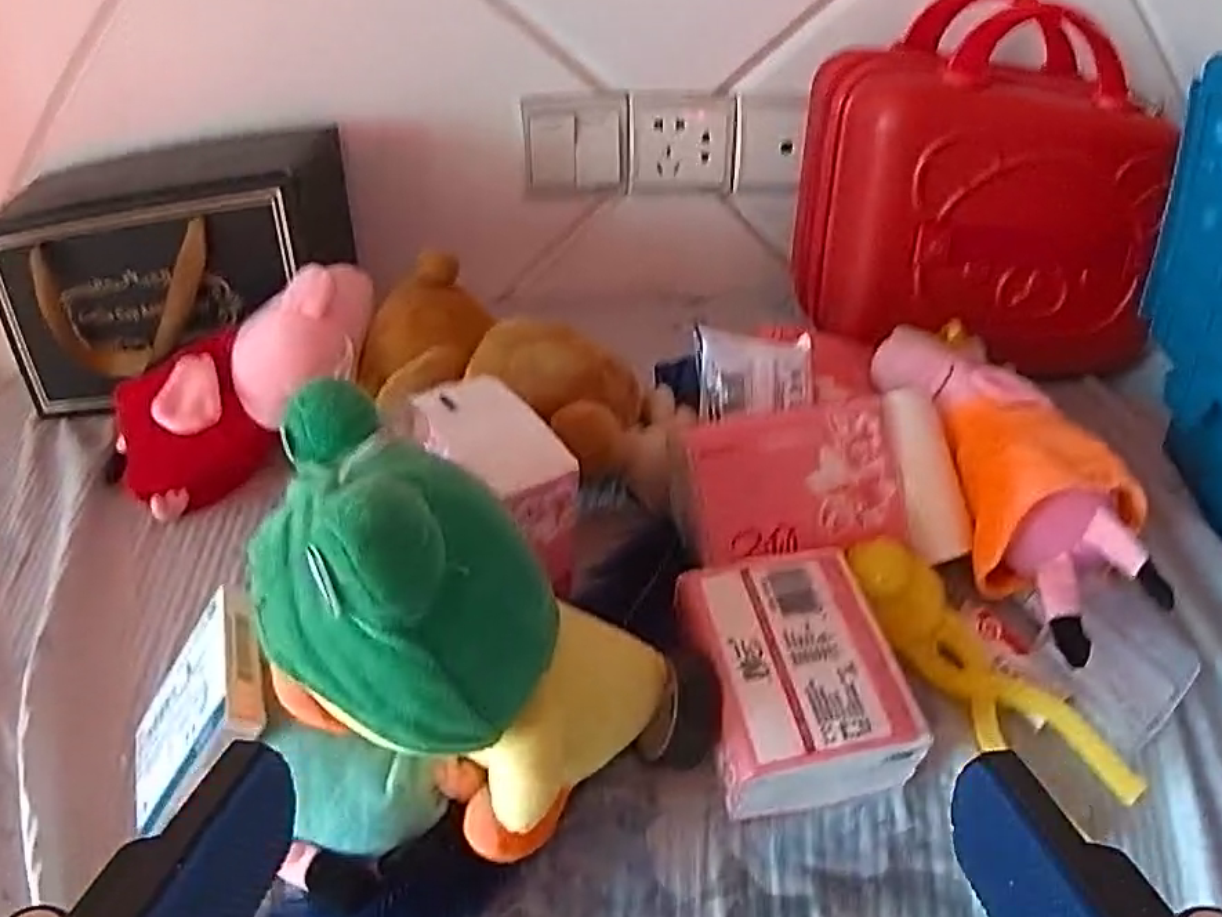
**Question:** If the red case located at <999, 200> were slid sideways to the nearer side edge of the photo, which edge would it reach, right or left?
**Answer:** Right.

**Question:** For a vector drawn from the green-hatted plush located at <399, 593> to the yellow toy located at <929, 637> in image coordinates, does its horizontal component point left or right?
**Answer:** Right.

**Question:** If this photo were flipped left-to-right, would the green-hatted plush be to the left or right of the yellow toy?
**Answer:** Right.

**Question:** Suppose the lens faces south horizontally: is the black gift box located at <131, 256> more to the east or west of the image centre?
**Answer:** East.

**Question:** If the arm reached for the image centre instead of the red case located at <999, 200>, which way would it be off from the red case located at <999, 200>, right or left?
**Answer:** Left.

